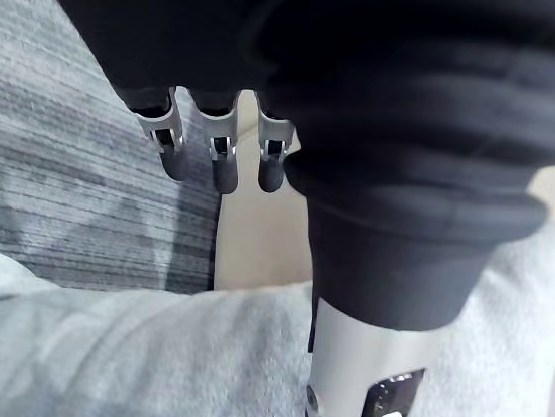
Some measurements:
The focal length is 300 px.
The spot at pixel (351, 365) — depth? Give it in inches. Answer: I'd say 3 in.
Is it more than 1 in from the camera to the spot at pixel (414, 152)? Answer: Yes.
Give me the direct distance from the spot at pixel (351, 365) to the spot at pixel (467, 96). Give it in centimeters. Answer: It's about 7 cm.
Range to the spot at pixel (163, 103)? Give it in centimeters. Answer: 12 cm from the camera.
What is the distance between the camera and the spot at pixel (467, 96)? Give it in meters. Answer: Around 0.05 m.
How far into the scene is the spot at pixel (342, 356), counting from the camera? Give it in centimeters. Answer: 8 cm, roughly.
